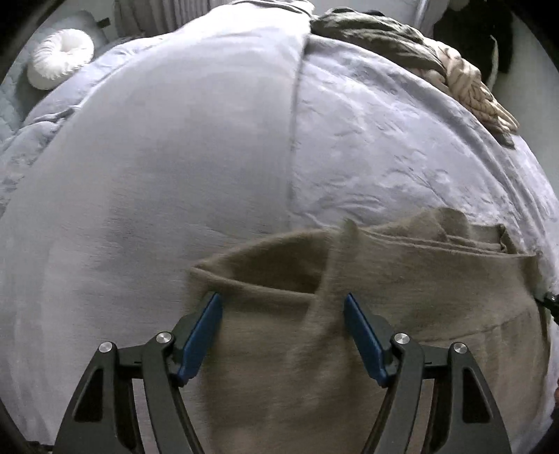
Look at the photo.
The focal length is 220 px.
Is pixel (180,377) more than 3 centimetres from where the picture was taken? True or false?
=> true
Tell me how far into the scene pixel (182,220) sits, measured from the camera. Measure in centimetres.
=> about 14.6 centimetres
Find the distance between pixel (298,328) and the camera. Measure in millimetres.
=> about 119 millimetres
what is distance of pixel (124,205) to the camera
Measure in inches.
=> about 5.5 inches
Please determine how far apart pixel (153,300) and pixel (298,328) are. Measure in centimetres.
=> about 9.6 centimetres
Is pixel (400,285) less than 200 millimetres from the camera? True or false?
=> true
